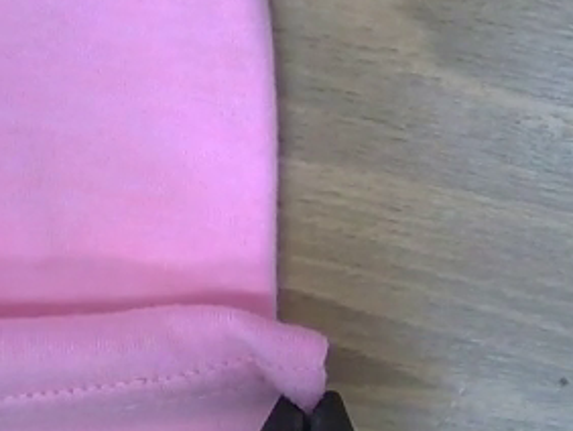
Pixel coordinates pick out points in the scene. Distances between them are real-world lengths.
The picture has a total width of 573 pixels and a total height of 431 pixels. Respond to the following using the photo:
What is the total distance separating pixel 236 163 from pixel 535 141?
0.188 feet

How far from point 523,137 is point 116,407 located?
0.310ft

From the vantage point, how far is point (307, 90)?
154 mm

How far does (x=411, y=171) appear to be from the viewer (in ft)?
0.51

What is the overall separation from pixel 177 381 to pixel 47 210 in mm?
41

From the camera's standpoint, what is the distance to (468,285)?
159 millimetres

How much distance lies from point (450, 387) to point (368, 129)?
5.6 centimetres

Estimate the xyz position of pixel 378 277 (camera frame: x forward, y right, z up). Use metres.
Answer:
(0.160, 0.019, -0.013)

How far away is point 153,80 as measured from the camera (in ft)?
0.50

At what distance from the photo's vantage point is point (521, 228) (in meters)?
0.16

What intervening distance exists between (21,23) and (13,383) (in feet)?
0.22

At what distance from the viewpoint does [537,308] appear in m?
0.16

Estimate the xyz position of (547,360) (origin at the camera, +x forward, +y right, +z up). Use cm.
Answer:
(16.1, 5.4, -3.0)

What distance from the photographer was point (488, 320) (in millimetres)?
160

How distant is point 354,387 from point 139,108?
0.07m

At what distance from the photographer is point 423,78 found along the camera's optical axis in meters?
0.15

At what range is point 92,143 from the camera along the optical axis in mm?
155

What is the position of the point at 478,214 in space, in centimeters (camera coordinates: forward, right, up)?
(15.7, 3.8, 0.0)
